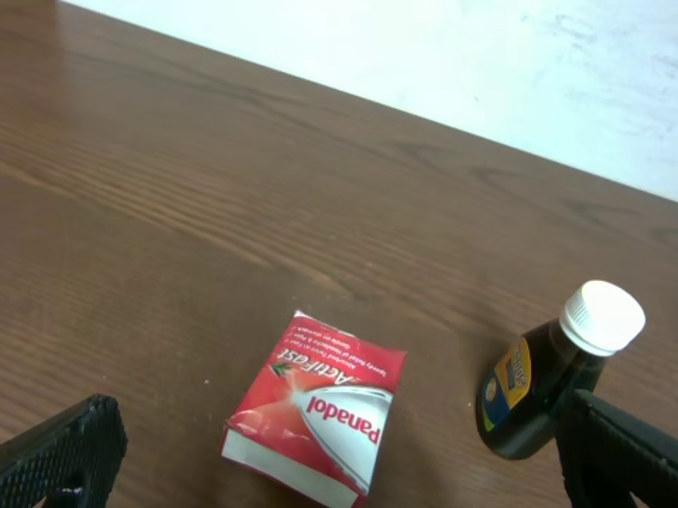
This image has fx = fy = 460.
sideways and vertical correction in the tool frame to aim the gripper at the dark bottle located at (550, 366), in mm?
Move the gripper 108 mm right and 75 mm down.
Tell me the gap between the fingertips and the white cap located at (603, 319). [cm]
Around 16.3 cm, I'd say.
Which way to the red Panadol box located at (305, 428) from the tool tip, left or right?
The answer is left.
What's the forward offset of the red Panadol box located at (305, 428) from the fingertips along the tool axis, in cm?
About 8.7 cm along the axis.
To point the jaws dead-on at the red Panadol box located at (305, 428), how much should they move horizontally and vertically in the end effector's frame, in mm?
You'd move 11 mm left and 97 mm down.
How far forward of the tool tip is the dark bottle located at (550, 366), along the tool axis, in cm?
I'd say 10.6 cm.
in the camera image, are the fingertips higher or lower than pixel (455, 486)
The fingertips are higher in the camera image.
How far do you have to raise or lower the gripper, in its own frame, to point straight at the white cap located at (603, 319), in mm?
For the arm to point straight at the white cap located at (603, 319), its up/down shift in the tool frame is 43 mm down.
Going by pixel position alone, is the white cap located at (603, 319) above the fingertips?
Yes.
